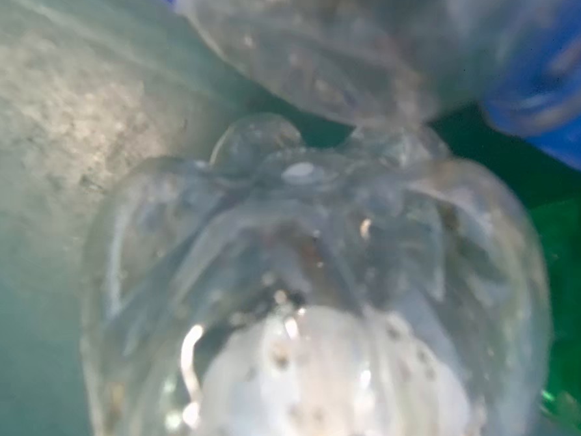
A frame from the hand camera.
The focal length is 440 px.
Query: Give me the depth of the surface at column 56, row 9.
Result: 87 millimetres
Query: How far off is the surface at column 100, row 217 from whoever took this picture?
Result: 103 millimetres
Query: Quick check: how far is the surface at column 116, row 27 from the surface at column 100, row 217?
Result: 40 millimetres
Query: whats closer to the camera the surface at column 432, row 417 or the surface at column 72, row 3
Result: The surface at column 432, row 417
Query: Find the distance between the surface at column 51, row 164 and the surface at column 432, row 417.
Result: 89 millimetres
